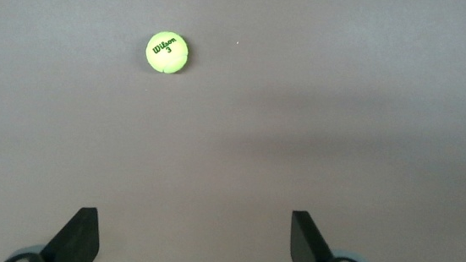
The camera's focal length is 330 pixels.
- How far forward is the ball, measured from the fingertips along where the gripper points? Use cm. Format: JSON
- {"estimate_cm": 37.4}
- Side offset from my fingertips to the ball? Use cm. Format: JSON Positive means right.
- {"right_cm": -6.9}
